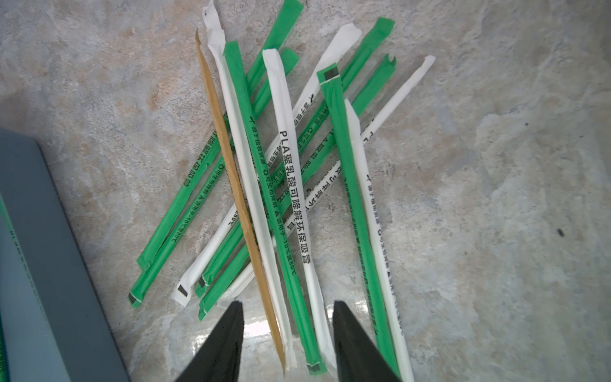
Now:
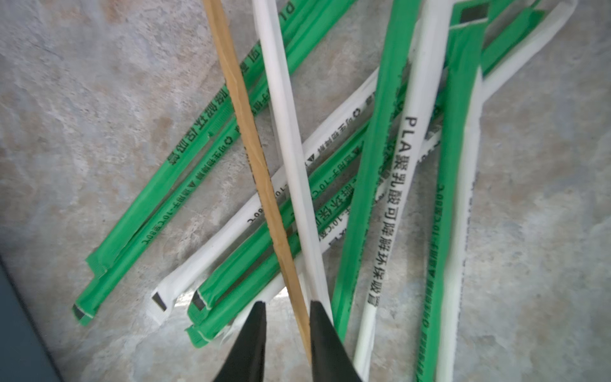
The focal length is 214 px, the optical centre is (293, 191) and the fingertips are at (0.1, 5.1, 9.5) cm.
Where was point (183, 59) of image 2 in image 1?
[193, 123]
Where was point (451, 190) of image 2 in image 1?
[354, 181]
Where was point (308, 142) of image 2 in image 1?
[265, 157]
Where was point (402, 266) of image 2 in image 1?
[352, 240]
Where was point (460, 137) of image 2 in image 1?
[350, 147]
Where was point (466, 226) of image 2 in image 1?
[371, 205]
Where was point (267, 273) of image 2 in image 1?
[245, 254]
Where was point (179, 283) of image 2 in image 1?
[194, 272]
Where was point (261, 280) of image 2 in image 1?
[242, 260]
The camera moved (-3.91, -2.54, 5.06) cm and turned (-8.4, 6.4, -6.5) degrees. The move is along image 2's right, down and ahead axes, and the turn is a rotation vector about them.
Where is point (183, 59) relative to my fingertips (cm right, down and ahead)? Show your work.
Match in image 1: (193, 123)
Lens distortion: small
With the camera's turn undone = (193, 123) rotated by (8.4, -6.4, 6.5) degrees = (166, 67)
Parallax in x = 166 - 183 = -17 px
Pixels from centre = 166 - 293 = -127 px
Depth = (focal length * move right - pixels from centre * move ahead) / parallax = (214 * (-3.91) - (-127) * 5.06) / (-17) = (-836.74 - (-642.62)) / (-17) = -194.12 / (-17) = 11.4 cm
Right of the camera ≈ -5.8 cm
Down from the camera ≈ -6.5 cm
From the fingertips = (right, down, depth) - fingertips = (-5.8, -6.5, 11.4) - (0.1, 5.1, 9.5) = (-5.9, -11.6, 1.9) cm
Between the fingers? no
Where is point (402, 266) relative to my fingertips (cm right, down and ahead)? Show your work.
Match in image 1: (352, 240)
Lens distortion: small
With the camera's turn undone = (352, 240) rotated by (8.4, -6.4, 6.5) degrees = (322, 212)
Parallax in x = 322 - 402 = -80 px
Pixels from centre = 322 - 293 = 29 px
Depth = (focal length * move right - pixels from centre * move ahead) / parallax = (214 * (-3.91) - 29 * 5.06) / (-80) = (-836.74 - 146.74) / (-80) = -983.48 / (-80) = 12.3 cm
Right of the camera ≈ 6.3 cm
Down from the camera ≈ 4.1 cm
From the fingertips = (right, down, depth) - fingertips = (6.3, 4.1, 12.3) - (0.1, 5.1, 9.5) = (6.2, -1.0, 2.8) cm
Between the fingers? no
